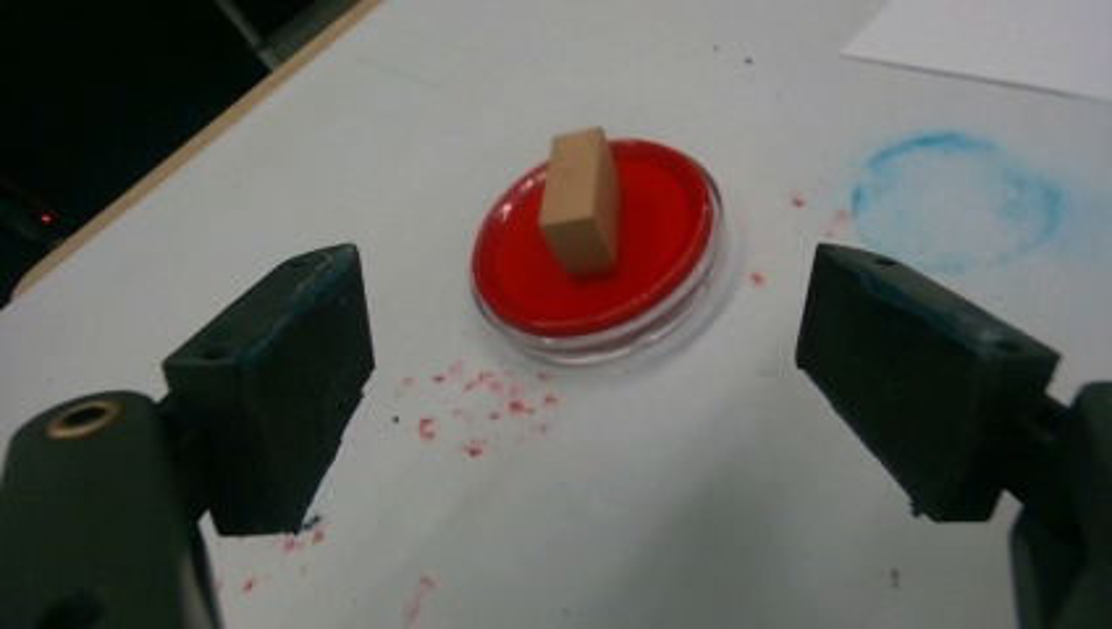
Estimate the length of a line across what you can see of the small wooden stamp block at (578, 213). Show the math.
True size ≈ 4.1 cm
Opposite edges: (578, 132), (578, 276)
Size in pixels = 276 - 132 = 144 px
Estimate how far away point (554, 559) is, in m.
0.135
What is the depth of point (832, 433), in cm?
12.8
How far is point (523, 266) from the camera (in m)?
0.175
